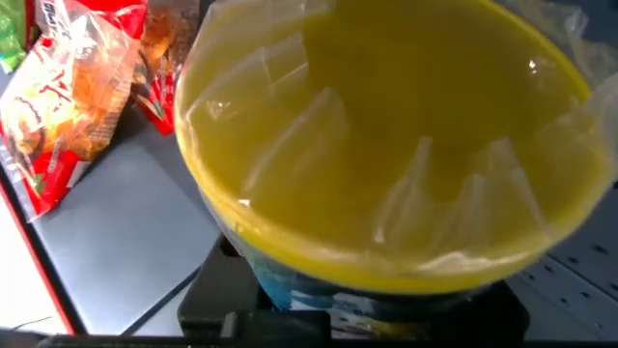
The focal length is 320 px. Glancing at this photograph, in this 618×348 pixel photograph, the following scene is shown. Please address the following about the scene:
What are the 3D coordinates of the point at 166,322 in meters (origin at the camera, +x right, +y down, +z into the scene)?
(-0.117, 0.121, 0.264)

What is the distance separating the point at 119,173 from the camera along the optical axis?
35.3 centimetres

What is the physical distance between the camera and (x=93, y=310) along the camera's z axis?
0.273 meters

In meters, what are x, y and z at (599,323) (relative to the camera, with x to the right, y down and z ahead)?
(0.219, 0.110, 0.241)

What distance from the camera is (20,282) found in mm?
295

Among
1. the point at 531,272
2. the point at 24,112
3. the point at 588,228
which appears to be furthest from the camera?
the point at 24,112

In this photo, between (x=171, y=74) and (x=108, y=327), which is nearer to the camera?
(x=108, y=327)

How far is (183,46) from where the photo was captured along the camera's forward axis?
1.121ft

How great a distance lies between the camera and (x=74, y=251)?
0.996 ft

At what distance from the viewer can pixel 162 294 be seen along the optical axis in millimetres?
277

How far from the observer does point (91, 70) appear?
29.1 cm

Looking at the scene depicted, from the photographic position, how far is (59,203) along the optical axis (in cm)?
33.5

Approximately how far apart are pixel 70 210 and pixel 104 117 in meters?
0.103

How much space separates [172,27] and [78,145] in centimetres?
15.8

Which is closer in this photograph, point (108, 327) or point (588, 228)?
point (588, 228)

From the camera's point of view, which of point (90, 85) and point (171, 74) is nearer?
point (90, 85)

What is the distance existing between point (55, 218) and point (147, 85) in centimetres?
16.6

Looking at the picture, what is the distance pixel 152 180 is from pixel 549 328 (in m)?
0.390

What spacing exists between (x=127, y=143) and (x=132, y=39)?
0.136 meters

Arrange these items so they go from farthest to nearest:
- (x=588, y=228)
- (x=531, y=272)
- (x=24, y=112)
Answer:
1. (x=24, y=112)
2. (x=531, y=272)
3. (x=588, y=228)

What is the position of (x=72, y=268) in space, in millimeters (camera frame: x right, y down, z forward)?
(-217, 85, 295)

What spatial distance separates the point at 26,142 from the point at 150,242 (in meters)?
0.153

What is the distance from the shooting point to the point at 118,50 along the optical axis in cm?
28.8
